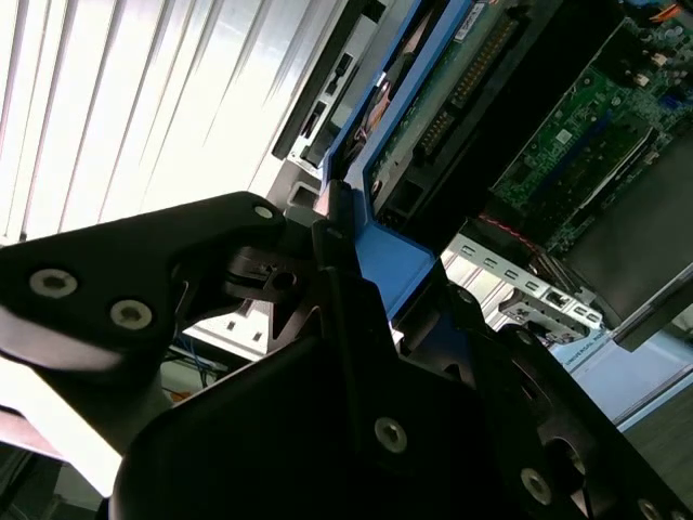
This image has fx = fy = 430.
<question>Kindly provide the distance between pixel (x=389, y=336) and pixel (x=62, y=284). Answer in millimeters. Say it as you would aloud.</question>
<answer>fifty-nine millimetres</answer>
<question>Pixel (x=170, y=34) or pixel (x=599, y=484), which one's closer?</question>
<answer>pixel (x=599, y=484)</answer>
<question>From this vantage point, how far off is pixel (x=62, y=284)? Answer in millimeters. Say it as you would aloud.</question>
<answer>sixty-eight millimetres</answer>
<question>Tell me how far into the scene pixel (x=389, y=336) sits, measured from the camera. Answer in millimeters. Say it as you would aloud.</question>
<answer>eighty-eight millimetres</answer>
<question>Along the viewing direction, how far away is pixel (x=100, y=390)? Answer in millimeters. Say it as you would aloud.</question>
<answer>sixty-seven millimetres</answer>
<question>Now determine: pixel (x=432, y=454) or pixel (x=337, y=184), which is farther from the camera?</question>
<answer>pixel (x=337, y=184)</answer>
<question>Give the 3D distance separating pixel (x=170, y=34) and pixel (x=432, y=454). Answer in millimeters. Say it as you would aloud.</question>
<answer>four hundred sixty millimetres</answer>
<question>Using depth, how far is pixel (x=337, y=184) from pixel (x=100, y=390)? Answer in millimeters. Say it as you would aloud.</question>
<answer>one hundred eleven millimetres</answer>
